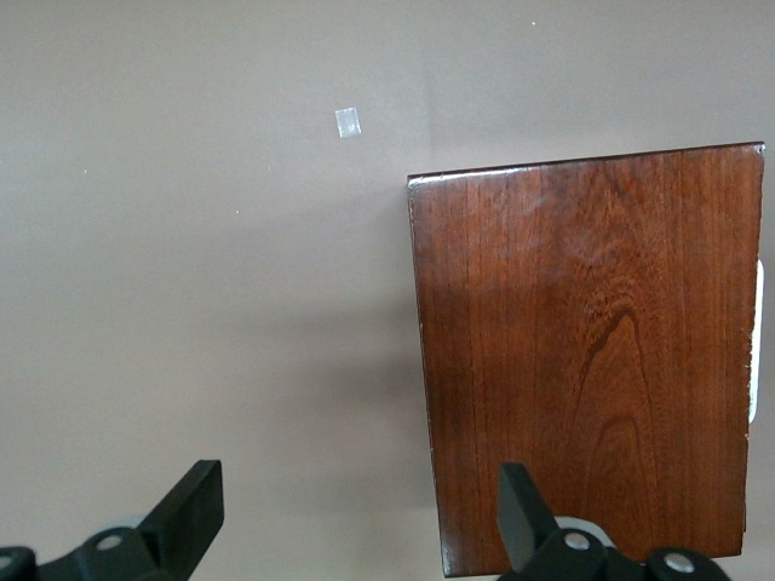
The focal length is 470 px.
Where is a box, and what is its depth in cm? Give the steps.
Position in the image: (587, 351)
Edge pixels: (425, 376), (751, 348)
Span in the image = sqrt((751 - 425)^2 + (376 - 348)^2) = 327 px
Real span: about 25.2 cm
Depth = focal length * real span / span in the image = 470 * 25.2 / 327 = 36.2 cm
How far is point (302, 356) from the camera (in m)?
0.586
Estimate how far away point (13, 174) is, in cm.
54.8
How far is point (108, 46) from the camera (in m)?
0.518
